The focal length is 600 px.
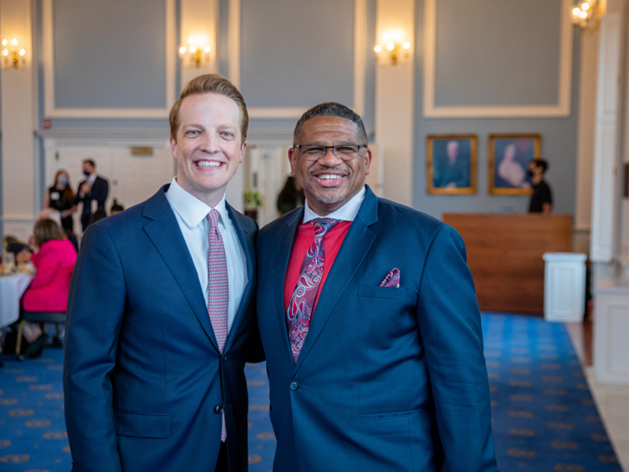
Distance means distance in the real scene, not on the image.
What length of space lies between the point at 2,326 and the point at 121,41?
7092mm

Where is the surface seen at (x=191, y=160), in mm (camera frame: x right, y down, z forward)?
(-357, -220, 1745)

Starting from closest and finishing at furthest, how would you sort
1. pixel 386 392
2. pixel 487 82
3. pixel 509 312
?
pixel 386 392, pixel 509 312, pixel 487 82

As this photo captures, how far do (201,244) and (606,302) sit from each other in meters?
4.28

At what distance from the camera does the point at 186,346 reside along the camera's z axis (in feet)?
5.49

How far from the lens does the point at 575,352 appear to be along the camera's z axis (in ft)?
20.0

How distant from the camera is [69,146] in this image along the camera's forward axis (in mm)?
11340

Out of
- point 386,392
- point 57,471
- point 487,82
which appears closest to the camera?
point 386,392

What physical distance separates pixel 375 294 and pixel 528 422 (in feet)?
9.98

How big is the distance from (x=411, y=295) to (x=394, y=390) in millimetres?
270

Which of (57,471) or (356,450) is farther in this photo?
(57,471)

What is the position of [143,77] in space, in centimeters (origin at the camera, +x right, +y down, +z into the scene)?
(-316, -293, 1109)

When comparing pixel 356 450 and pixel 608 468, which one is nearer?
pixel 356 450

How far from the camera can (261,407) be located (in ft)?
14.4

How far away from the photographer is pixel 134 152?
11.2 metres

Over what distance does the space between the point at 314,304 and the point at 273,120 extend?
9386 millimetres

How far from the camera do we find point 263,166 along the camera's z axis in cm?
1462

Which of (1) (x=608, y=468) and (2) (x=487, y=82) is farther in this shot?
(2) (x=487, y=82)

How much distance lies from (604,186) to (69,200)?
27.5 feet

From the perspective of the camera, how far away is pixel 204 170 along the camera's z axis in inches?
68.5

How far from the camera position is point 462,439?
1.62 metres

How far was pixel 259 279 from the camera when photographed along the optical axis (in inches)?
74.3

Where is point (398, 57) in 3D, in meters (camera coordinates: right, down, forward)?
(1.43, -3.03, 10.10)
